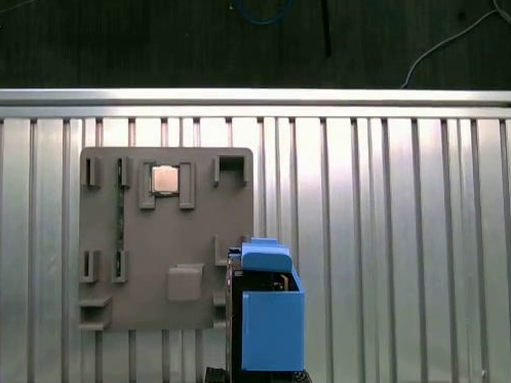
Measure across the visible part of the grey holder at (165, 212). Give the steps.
Actual span ~ 21.3 cm
Edge pixels: (166, 148), (166, 328)
Span in the image = 328 - 148 = 180 px
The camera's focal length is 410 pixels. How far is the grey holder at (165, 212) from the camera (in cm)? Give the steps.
Distance = focal length * actual span / span in the image = 410 * 21.3 / 180 = 48.5 cm
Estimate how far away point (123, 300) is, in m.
0.475
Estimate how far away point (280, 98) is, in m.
0.509
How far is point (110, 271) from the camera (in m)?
0.475
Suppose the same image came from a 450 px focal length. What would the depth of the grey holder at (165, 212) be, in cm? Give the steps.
Distance = focal length * actual span / span in the image = 450 * 21.3 / 180 = 53.2 cm
